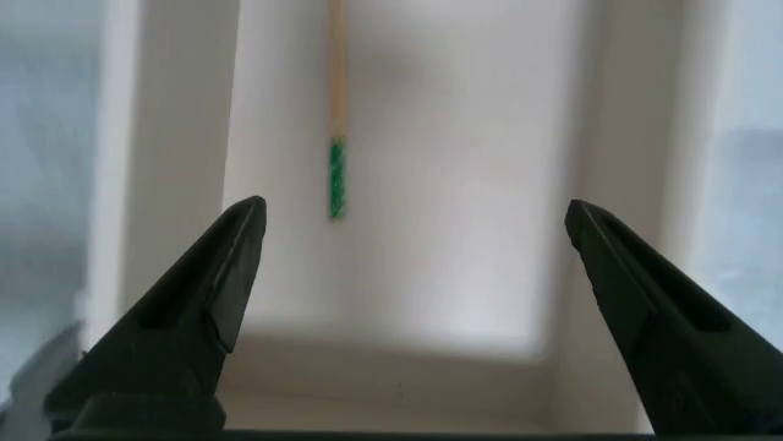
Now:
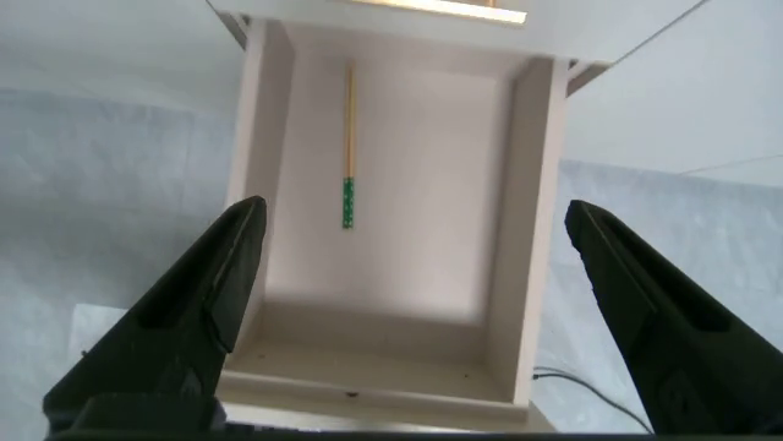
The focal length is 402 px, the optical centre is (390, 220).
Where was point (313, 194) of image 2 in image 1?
[284, 169]
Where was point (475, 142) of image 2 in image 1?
[530, 82]
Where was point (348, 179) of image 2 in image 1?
[336, 140]
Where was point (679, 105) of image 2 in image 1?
out of view
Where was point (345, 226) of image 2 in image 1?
[333, 215]
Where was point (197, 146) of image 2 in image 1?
hidden
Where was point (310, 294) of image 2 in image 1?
[284, 322]
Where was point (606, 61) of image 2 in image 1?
out of view
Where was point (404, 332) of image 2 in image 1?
[428, 376]
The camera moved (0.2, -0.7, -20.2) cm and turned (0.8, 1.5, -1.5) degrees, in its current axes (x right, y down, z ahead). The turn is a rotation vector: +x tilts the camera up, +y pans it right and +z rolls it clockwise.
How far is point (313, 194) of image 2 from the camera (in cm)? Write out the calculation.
Match in image 1: (284, 169)
Lens distortion: small
Without the rotation = (284, 169) rotated by (-0.8, -1.5, 1.5) degrees = (274, 171)
Shift in x = 274 - 313 = -39 px
Pixels from centre = 274 - 390 = -116 px
Depth = (focal length * move right - pixels from centre * move ahead) / shift = (402 * 0.2 - (-116) * (-20.2)) / (-39) = (80.4 - 2343.2) / (-39) = -2262.8 / (-39) = 58.0 cm
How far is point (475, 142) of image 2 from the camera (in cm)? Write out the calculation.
Match in image 1: (530, 82)
Lens distortion: small
Without the rotation = (530, 82) rotated by (-0.8, -1.5, 1.5) degrees = (521, 93)
Shift in y = 93 - 142 = -49 px
Pixels from centre = 93 - 220 = -127 px
Depth = (focal length * move down - pixels from centre * move ahead) / shift = (402 * (-0.7) - (-127) * (-20.2)) / (-49) = (-281.4 - 2565.4) / (-49) = -2846.8 / (-49) = 58.1 cm
